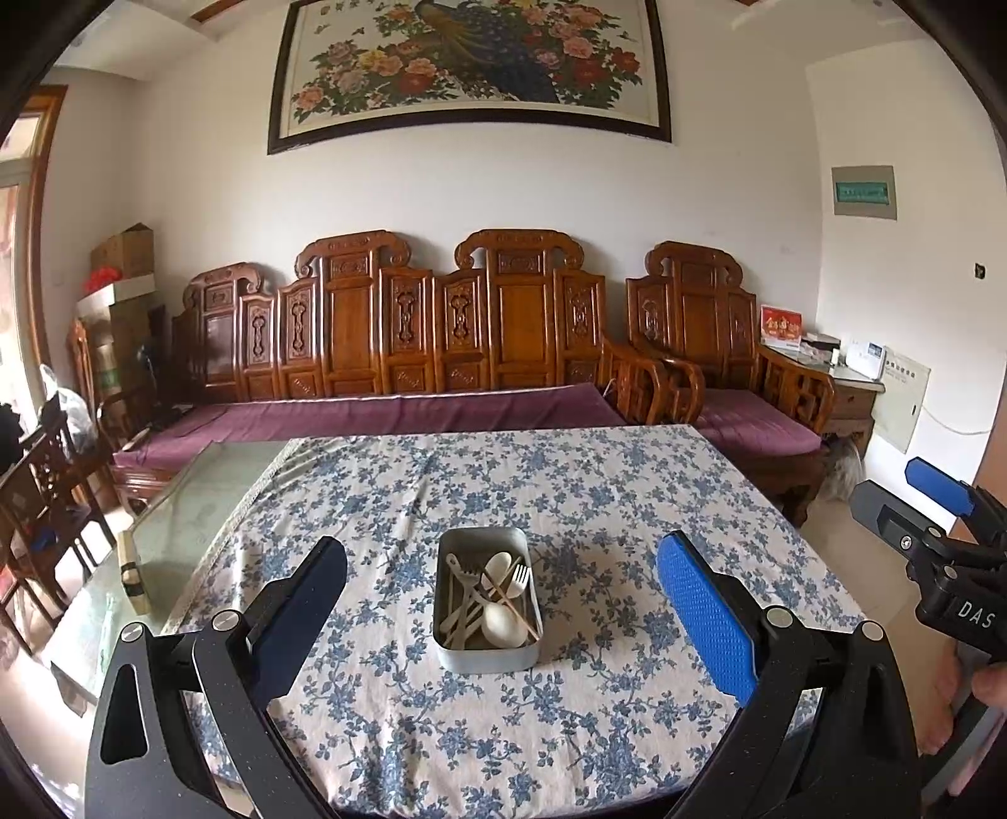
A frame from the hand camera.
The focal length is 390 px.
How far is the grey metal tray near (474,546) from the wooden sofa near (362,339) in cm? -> 121
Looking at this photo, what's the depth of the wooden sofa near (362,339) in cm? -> 150
